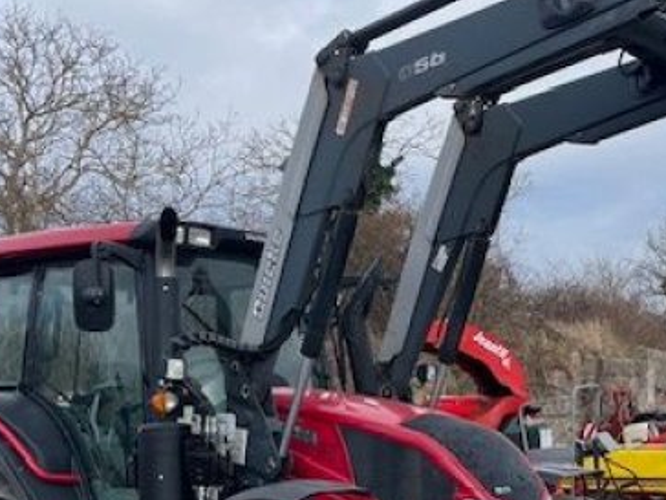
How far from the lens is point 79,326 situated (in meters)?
4.56

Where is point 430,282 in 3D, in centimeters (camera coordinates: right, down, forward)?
(43, 15, 526)

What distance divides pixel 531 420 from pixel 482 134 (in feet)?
23.1

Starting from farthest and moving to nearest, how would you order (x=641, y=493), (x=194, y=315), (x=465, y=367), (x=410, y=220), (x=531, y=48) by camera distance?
1. (x=410, y=220)
2. (x=641, y=493)
3. (x=465, y=367)
4. (x=194, y=315)
5. (x=531, y=48)

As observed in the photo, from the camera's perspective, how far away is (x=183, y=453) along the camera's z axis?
4489 mm

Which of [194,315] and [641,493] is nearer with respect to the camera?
[194,315]

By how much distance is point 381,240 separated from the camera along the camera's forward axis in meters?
18.6

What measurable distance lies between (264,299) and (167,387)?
19.4 inches

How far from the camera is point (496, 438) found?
4.49 m

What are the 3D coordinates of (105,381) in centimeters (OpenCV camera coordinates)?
(-94, 54, 495)

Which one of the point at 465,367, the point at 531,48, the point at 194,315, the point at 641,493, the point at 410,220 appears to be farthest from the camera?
the point at 410,220

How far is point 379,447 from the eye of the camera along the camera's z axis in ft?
14.2

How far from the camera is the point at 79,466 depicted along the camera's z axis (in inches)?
192

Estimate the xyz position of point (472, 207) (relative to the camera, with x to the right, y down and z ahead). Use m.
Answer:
(0.61, -0.18, 5.24)

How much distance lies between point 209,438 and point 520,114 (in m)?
1.92

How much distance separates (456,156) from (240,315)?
3.84ft

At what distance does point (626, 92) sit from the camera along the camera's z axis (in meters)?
4.85

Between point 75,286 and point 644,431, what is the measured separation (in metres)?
10.5

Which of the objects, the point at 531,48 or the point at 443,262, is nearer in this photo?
the point at 531,48

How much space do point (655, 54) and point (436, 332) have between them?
72.0 inches

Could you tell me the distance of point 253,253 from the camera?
17.1 ft

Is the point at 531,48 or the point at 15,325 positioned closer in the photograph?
the point at 531,48

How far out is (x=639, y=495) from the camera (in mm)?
11417
